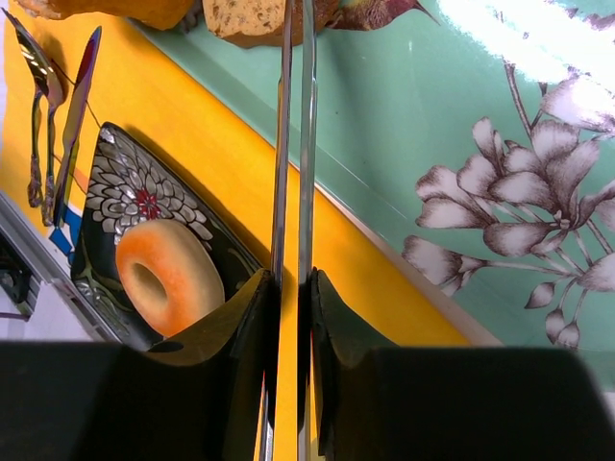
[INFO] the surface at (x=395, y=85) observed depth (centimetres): 19
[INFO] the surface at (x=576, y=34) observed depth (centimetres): 15
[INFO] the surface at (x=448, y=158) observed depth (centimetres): 19
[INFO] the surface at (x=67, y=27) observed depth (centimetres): 30
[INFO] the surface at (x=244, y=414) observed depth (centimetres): 9
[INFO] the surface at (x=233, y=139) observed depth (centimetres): 24
